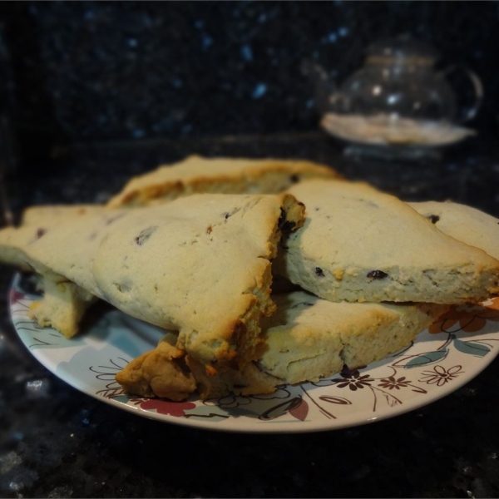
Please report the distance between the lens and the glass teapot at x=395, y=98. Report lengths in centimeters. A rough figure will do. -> 86 cm
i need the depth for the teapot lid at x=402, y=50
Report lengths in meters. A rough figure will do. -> 0.85 m
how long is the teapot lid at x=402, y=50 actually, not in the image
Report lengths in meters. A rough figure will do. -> 0.08 m
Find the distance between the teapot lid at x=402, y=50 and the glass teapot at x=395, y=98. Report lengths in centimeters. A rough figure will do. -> 5 cm
